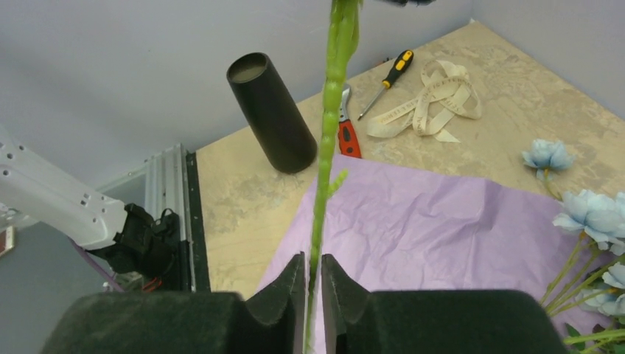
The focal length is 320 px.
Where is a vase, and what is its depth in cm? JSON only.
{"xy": [270, 110], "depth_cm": 49.6}
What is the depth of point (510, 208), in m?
0.457
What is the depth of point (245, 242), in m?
0.559
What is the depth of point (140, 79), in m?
0.612
